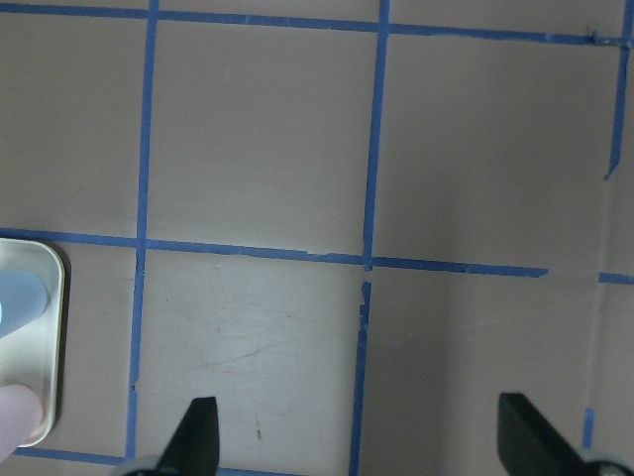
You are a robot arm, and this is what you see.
Q: Can you tell how far the spot at pixel column 598, row 28 is from the camera, in inches? Tell me briefly.
A: It's 18.3 in away.
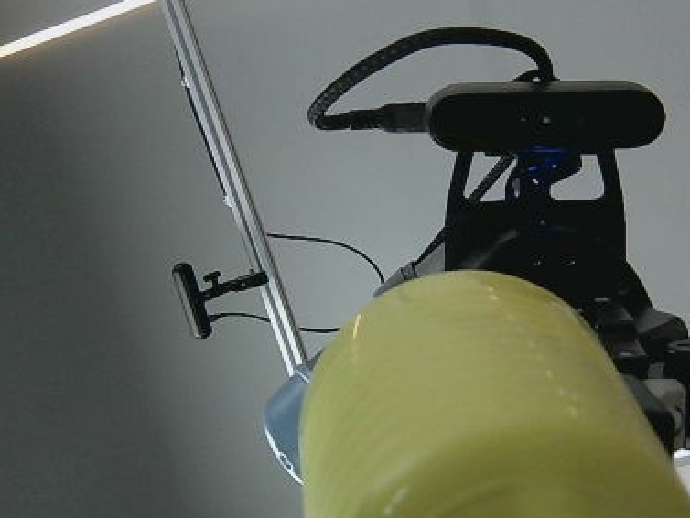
Q: Can you tell how far the spot at pixel column 140, row 317 is from the camera, in inches? Tell me briefly.
A: It's 110.8 in away.
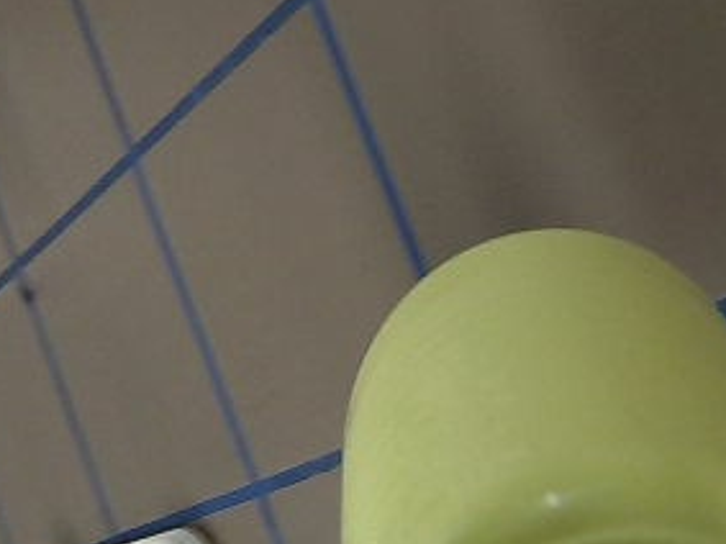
Q: Can you tell how far the spot at pixel column 524, row 355 is from the camera, in inches? Tell me briefly.
A: It's 6.1 in away.
